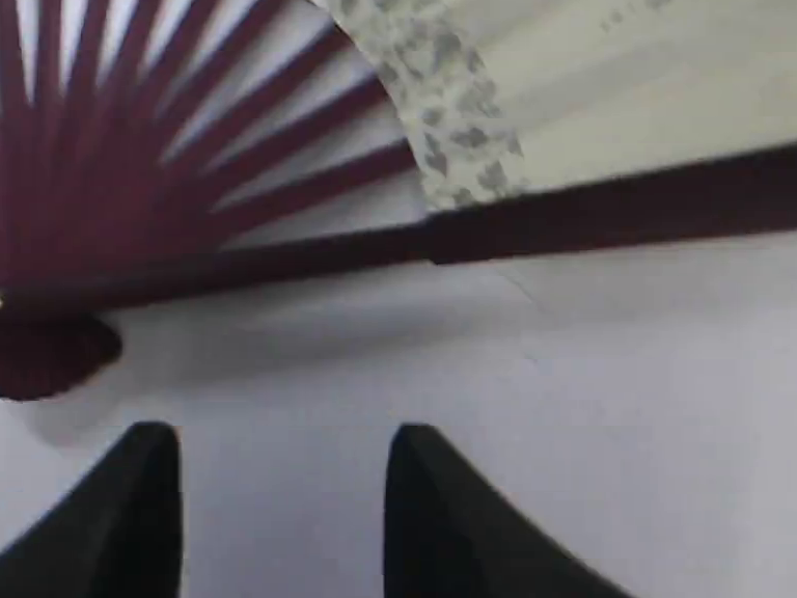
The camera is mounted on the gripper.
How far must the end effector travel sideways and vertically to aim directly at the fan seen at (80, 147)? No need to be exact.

left: 2 inches and up: 0 inches

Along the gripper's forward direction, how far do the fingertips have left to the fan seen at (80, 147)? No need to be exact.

approx. 6 inches

